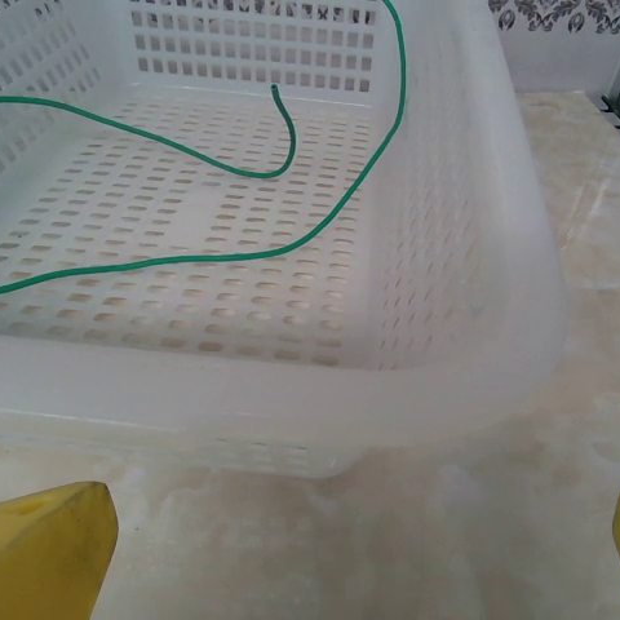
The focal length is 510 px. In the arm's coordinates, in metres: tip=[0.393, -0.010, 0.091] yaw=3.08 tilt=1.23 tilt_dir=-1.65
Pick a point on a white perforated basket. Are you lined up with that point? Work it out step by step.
White perforated basket: pixel (468, 389)
Going straight down, the gripper lands at: (368, 507)
Offset right in the image ≈ 0.015 m
Offset up in the image ≈ 0.009 m
Image right, in the arm's axes = (cos(yaw), sin(yaw)) = (cos(3.08), sin(3.08)) = (-0.998, 0.062)
Image up, in the arm's axes = (-sin(yaw), cos(yaw)) = (-0.062, -0.998)
Move = offset right · image right + offset up · image up = 0.015 · (-0.998, 0.062) + 0.009 · (-0.062, -0.998) = (-0.016, -0.008) m
New position = tip + move = (0.393, -0.010) + (-0.016, -0.008) = (0.377, -0.018) m
Distance to move = √((-0.016)² + (-0.008)²) = 0.018 m
Lined up (within 0.02 m)? 0.018 < 0.02, so yes
